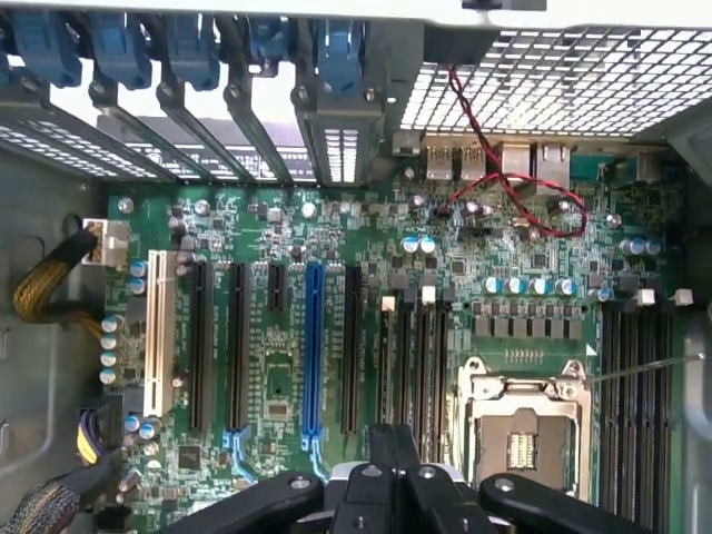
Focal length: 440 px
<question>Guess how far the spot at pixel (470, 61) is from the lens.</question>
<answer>approximately 4.5 inches</answer>
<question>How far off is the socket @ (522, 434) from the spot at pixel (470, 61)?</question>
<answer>approximately 7.9 inches</answer>
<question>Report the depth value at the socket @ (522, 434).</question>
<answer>approximately 9.4 inches</answer>
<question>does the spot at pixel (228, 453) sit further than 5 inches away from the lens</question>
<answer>yes</answer>
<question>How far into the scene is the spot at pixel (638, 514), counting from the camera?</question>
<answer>approximately 9.4 inches</answer>
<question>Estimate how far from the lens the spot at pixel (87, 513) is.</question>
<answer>approximately 8.5 inches</answer>
